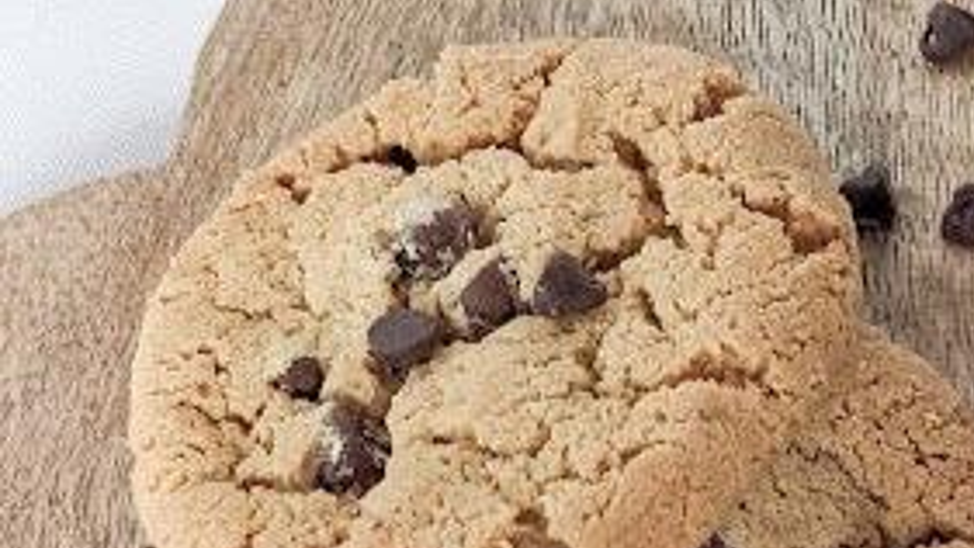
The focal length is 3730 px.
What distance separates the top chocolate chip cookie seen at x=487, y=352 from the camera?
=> By my estimate, the top chocolate chip cookie seen at x=487, y=352 is 38.4cm from the camera.
